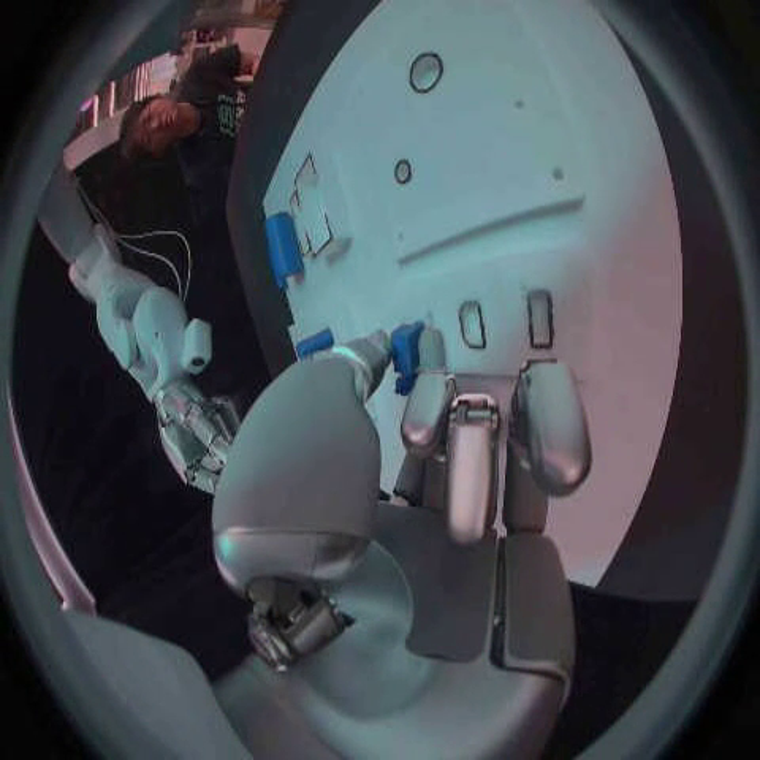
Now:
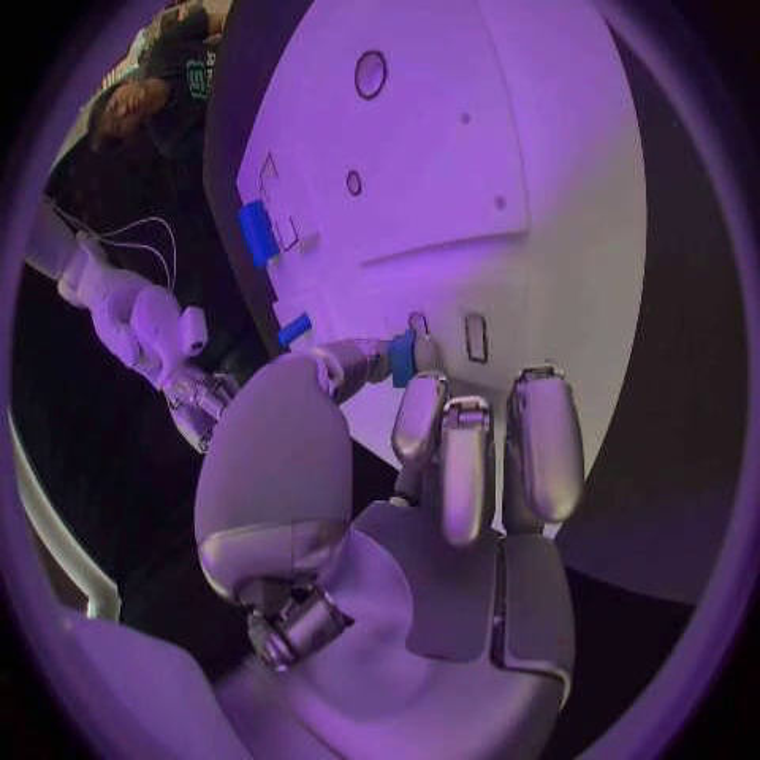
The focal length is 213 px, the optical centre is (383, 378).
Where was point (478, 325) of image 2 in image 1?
[540, 306]
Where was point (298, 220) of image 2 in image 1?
[334, 219]
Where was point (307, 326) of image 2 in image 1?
[330, 343]
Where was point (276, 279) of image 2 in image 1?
[294, 299]
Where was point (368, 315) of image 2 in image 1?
[404, 320]
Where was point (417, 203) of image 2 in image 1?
[472, 182]
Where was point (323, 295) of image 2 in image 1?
[350, 306]
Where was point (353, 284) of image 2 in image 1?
[389, 286]
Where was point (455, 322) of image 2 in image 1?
[513, 307]
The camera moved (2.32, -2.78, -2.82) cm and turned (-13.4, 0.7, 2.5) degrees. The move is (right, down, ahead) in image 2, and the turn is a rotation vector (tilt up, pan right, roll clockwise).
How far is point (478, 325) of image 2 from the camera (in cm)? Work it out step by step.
Match in image 1: (540, 306)
Lens distortion: too large to triangulate
Depth ≈ 10.5 cm
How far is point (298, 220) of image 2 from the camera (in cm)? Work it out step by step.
Match in image 1: (334, 219)
Lens distortion: too large to triangulate
Depth ≈ 15.0 cm
